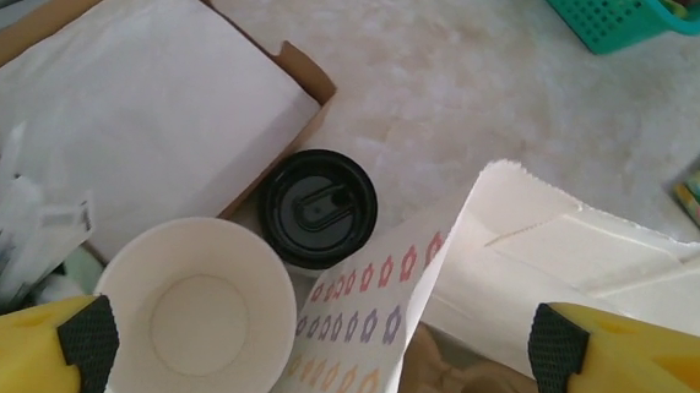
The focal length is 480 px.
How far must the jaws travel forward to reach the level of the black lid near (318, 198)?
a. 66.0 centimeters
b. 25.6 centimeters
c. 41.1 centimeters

b. 25.6 centimeters

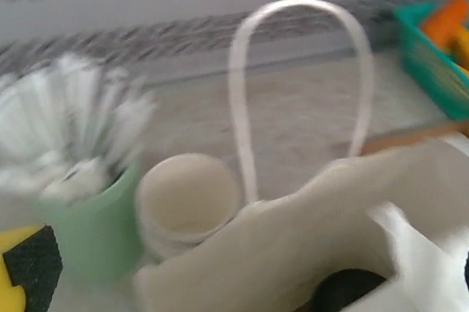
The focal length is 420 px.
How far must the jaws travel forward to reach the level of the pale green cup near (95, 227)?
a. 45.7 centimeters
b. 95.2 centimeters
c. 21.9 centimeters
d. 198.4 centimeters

c. 21.9 centimeters

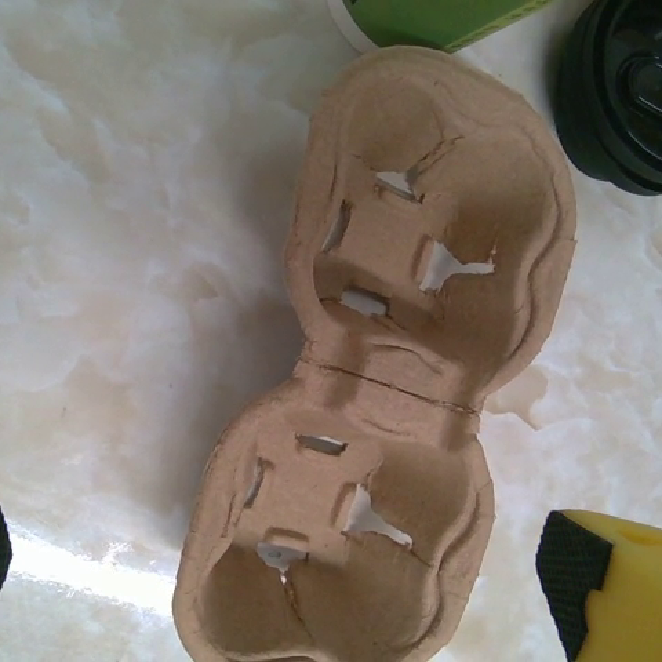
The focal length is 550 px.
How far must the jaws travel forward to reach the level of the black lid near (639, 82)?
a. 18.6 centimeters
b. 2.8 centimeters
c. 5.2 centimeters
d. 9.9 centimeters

a. 18.6 centimeters

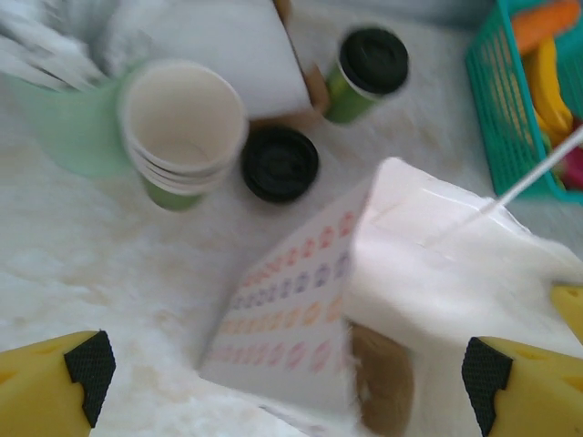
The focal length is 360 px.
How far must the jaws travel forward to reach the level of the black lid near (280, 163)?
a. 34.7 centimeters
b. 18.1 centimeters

a. 34.7 centimeters

